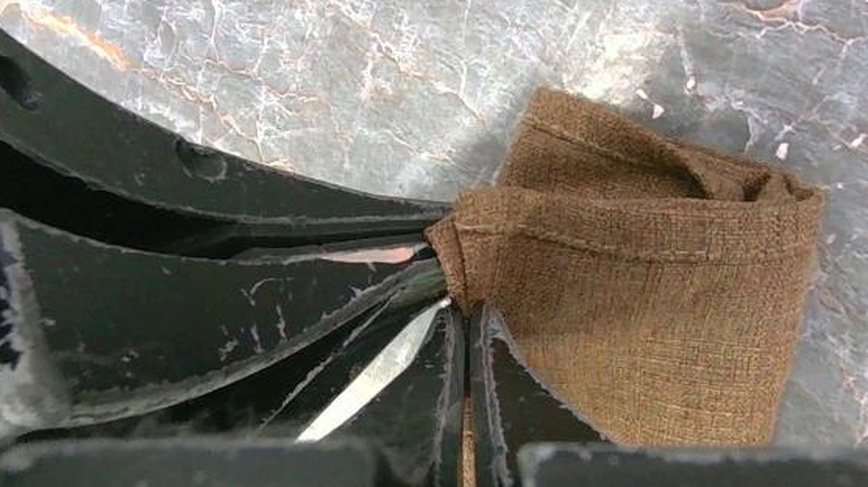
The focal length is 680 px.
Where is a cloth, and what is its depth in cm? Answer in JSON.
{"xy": [634, 244], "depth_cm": 15.4}
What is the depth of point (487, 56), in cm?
19.0
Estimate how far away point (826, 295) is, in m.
0.160
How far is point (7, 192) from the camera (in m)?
0.079
